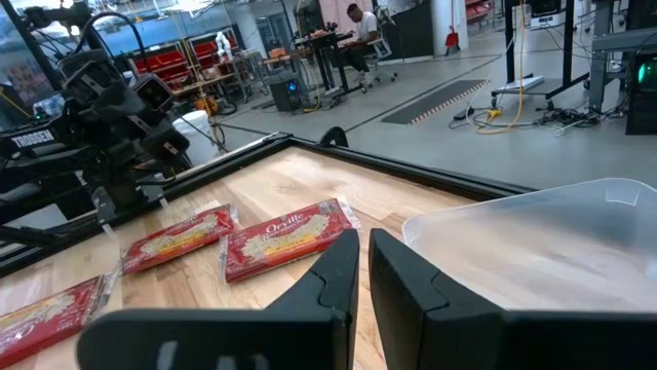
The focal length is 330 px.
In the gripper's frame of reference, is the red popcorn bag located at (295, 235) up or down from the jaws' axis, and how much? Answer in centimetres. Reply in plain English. The up/down move of the end effector in its own frame that lines it up with the red popcorn bag located at (295, 235) is 12.3 cm down.
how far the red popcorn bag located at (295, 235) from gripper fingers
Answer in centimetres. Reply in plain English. The separation between the fingertips and the red popcorn bag located at (295, 235) measures 26.3 cm.
